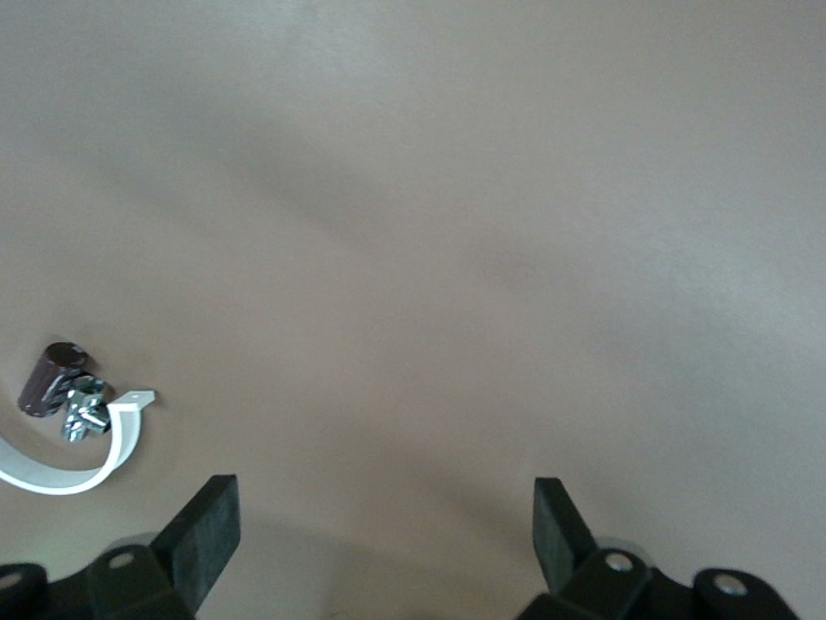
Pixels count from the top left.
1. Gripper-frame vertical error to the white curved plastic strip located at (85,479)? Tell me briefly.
It's 11 cm down in the gripper's frame.
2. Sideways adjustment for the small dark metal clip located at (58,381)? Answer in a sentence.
Lining my fingers up with the small dark metal clip located at (58,381) takes a sideways move of 28 cm to the left.
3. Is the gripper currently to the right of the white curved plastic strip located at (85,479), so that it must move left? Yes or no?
Yes.
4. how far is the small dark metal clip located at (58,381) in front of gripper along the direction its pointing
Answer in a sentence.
Looking down the gripper's axis, the fingertips are behind the small dark metal clip located at (58,381) by 23 cm.
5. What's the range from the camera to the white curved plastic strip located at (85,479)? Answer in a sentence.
In this image, the depth of the white curved plastic strip located at (85,479) is roughly 44 cm.
